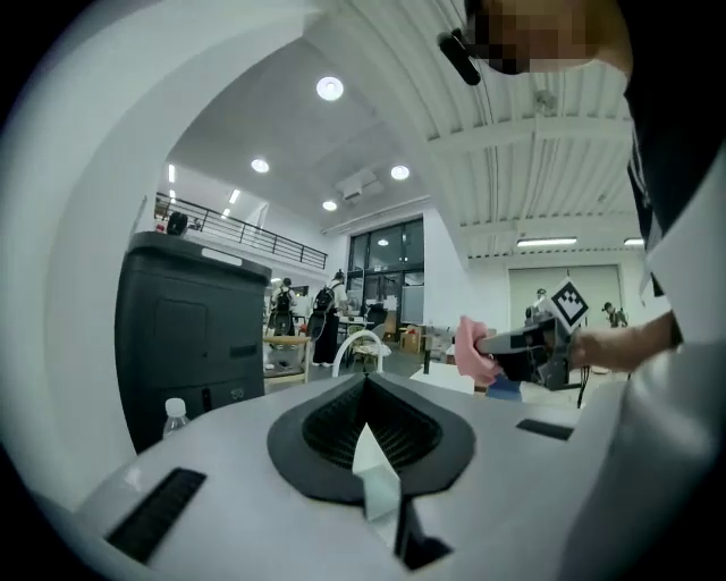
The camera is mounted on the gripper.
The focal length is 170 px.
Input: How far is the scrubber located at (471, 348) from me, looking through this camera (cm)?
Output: approx. 22.7 cm
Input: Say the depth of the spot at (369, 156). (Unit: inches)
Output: approx. 145.9 in
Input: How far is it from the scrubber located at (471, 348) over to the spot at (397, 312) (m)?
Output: approx. 6.694 m
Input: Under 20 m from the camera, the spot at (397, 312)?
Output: yes
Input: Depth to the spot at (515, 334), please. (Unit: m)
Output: approx. 0.196 m
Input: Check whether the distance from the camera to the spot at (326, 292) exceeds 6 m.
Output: no
